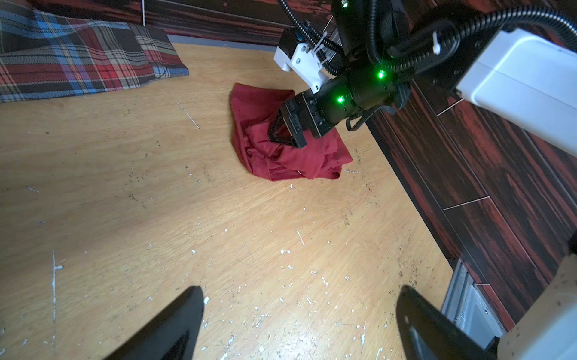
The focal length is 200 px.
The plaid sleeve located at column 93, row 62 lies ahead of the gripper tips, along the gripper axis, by 24.7 centimeters.
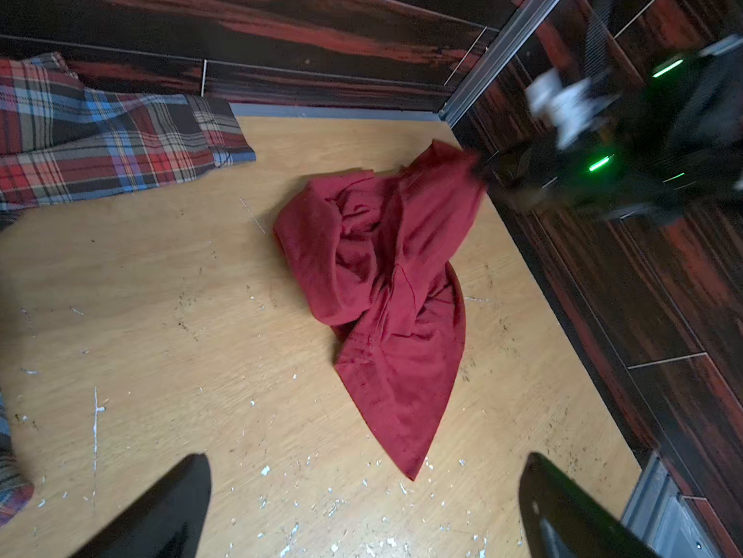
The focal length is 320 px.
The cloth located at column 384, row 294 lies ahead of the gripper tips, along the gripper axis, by 27.4 centimeters.
